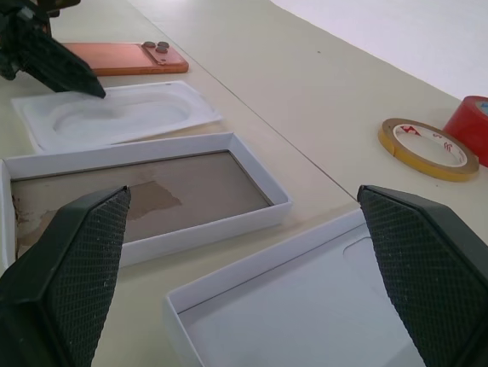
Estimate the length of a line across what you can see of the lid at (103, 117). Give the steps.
Real size ≈ 18.3 cm
Edges: (25, 126), (210, 106)
Apparent size = √((210 - 25)² + (126 - 106)²) = 186 px
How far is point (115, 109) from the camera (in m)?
0.328
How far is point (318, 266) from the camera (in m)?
0.221
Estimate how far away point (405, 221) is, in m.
0.078
